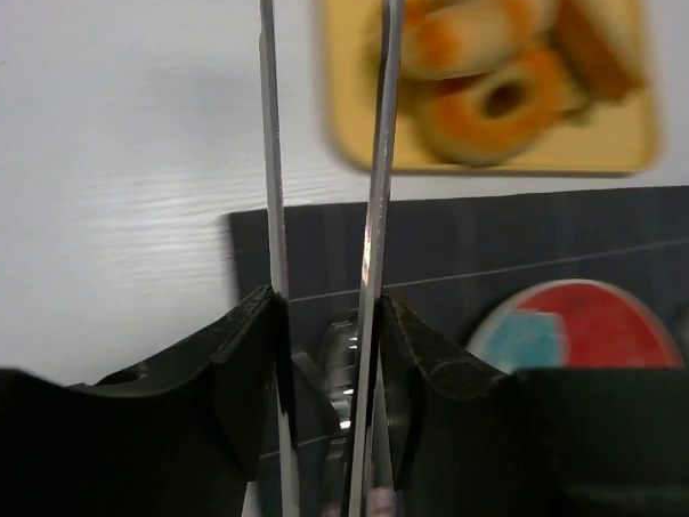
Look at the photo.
Q: How big is the sideways gap from the hand to the yellow tray at <617, 140>, and which way (centimeters)? Positive means right.
A: +25.6
Q: Along the gripper's axis, how far is the yellow tray at <617, 140> ahead of the jaws (centimeters)?
A: 25.5
